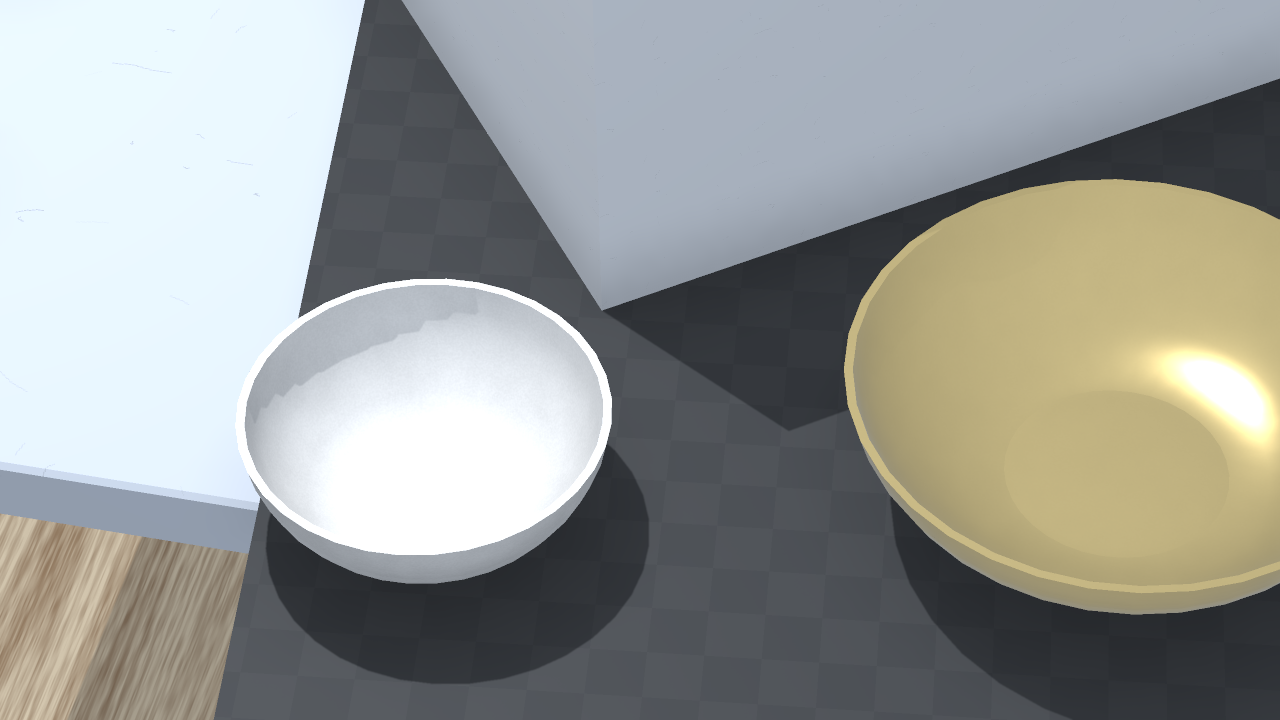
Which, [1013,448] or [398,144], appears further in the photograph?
[398,144]

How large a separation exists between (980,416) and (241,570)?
3.170ft

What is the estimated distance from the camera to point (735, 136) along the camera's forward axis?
1.338 metres

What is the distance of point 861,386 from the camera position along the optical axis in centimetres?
128.5

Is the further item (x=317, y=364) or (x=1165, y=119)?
(x=1165, y=119)

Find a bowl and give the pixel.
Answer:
[1084, 393]

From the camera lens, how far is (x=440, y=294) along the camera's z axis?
4.323ft

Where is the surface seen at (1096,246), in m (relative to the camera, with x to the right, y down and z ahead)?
(0.162, -0.040, 1.345)

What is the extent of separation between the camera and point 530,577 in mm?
1284

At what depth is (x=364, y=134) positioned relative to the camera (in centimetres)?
143.6

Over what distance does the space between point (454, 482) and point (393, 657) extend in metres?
0.076

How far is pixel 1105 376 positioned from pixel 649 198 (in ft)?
0.566

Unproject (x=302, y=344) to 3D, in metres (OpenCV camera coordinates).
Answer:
(-0.116, -0.005, 1.306)

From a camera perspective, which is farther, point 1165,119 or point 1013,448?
point 1165,119

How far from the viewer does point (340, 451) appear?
131.5 centimetres

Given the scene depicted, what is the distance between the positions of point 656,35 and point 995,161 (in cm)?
18.0

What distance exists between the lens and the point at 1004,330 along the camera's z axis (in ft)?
4.393

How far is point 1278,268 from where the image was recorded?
1.326 m
